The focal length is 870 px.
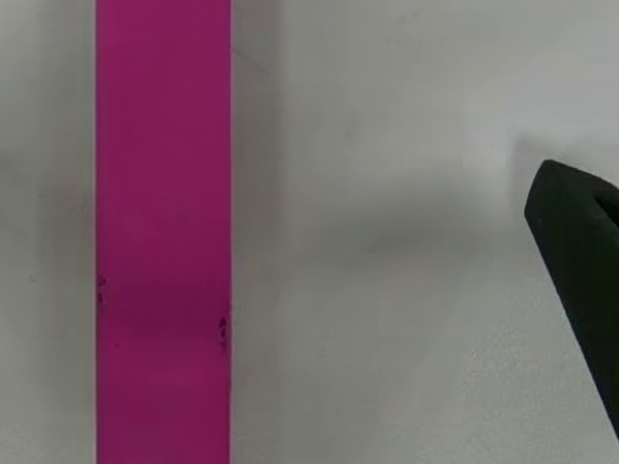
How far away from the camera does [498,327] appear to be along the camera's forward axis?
143 millimetres

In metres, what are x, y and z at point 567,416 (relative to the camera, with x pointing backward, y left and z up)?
(-0.145, -0.039, -0.029)

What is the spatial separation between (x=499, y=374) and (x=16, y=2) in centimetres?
9.5

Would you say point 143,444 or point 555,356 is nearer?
point 143,444

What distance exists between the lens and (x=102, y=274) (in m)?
0.12

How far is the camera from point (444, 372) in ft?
0.46

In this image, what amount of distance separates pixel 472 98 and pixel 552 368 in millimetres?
44

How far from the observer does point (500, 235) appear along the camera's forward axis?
14.2 centimetres

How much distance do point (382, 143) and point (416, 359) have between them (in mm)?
34

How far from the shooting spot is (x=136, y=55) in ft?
0.40

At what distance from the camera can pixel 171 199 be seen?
12.2 cm

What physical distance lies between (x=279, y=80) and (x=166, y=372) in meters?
0.05

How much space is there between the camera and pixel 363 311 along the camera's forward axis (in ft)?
0.46

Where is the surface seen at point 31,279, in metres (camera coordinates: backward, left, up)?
(-0.130, 0.043, -0.007)

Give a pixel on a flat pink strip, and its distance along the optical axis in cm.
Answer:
(160,276), 12.2 cm

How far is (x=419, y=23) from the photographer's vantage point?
5.50 inches
